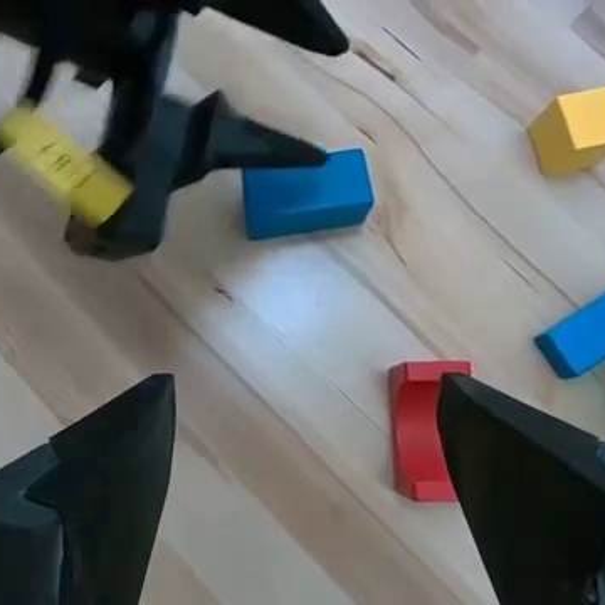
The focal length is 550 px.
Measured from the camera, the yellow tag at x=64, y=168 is 17.0 cm away.
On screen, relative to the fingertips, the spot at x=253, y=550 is lower.
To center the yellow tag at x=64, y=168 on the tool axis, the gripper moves 7.0 cm left and 3.6 cm up.
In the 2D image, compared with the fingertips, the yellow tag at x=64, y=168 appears higher.
